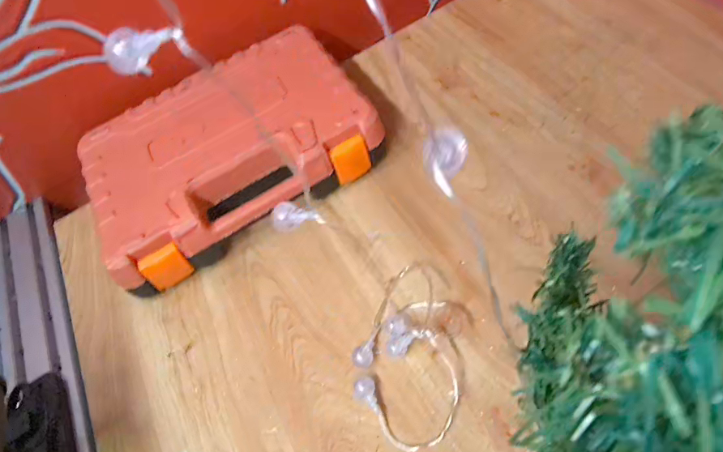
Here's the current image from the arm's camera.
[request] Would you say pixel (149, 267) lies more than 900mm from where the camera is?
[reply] no
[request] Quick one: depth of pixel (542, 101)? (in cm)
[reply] Roughly 54cm.
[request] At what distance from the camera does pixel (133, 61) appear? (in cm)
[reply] 58cm or so.
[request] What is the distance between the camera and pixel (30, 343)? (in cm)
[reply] Estimated at 52cm.
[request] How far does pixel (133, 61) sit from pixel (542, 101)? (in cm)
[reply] Approximately 43cm.
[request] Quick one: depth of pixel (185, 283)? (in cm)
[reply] Maybe 52cm.
